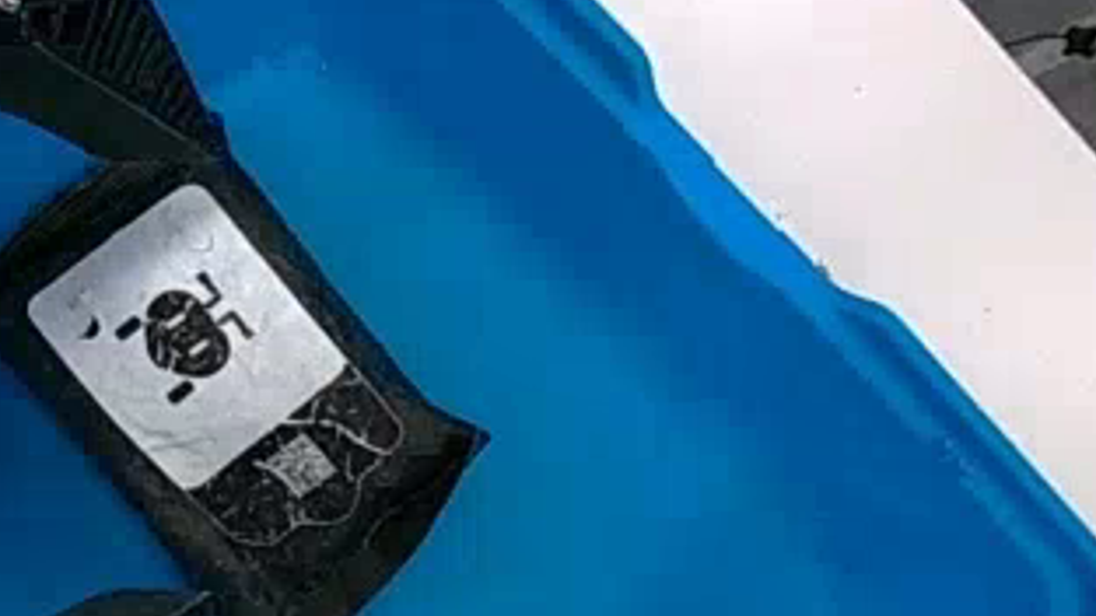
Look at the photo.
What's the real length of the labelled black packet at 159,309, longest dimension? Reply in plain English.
Around 135 millimeters, longest side.
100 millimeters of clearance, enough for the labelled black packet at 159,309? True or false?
True.
